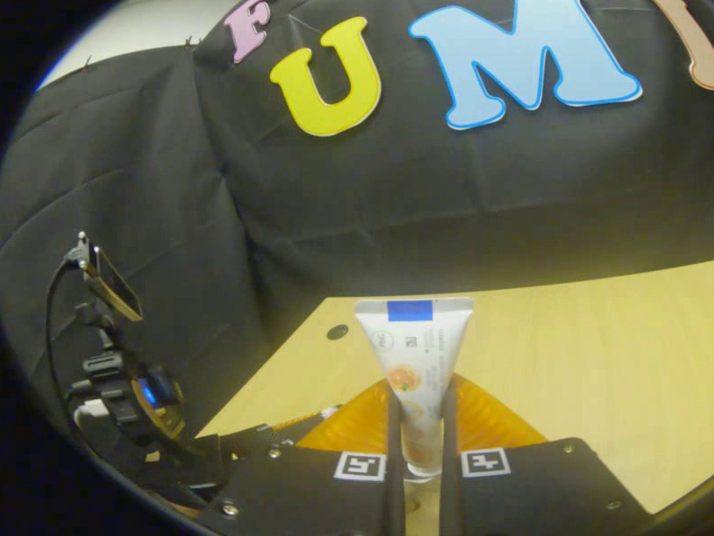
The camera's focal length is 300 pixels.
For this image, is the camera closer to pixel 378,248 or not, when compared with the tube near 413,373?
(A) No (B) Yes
A
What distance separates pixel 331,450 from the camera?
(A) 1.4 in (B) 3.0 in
B
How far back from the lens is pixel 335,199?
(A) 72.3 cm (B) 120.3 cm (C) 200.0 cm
A
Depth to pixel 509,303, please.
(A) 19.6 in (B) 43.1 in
A
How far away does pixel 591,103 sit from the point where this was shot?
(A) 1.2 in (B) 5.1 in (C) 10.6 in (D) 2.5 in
C
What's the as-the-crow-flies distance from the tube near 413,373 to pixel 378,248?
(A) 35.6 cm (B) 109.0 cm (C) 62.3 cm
C
